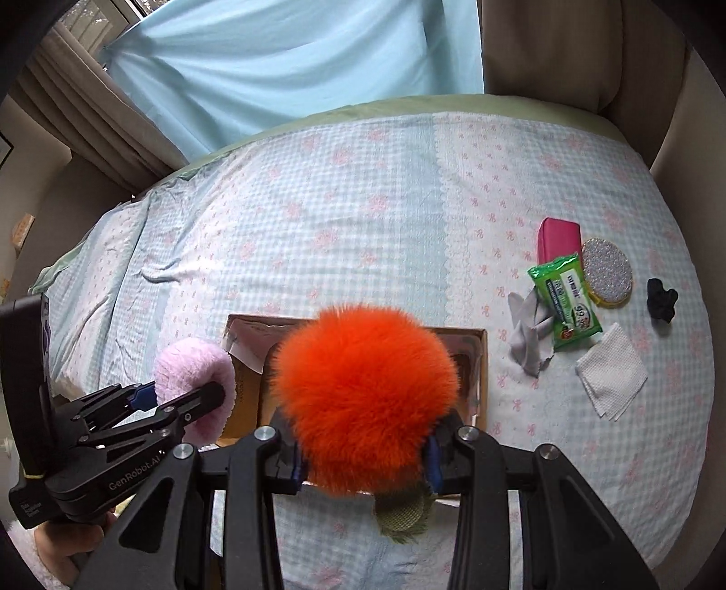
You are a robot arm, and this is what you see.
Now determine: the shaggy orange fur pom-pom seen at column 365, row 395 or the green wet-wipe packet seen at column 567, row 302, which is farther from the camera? Of the shaggy orange fur pom-pom seen at column 365, row 395 and the green wet-wipe packet seen at column 567, row 302, the one with the larger depth is the green wet-wipe packet.
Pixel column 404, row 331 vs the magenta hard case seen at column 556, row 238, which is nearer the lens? Pixel column 404, row 331 and the magenta hard case seen at column 556, row 238 differ in depth, and the closer of them is pixel column 404, row 331.
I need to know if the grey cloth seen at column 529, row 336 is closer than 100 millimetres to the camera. No
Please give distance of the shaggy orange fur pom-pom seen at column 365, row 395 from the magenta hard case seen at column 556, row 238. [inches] The 3D distance between the shaggy orange fur pom-pom seen at column 365, row 395 and the magenta hard case seen at column 556, row 238 comes to 15.0 inches.
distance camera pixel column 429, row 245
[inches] The depth of pixel column 429, row 245 is 16.2 inches.
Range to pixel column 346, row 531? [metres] In camera coordinates, pixel column 346, row 531 has a depth of 0.301 metres.
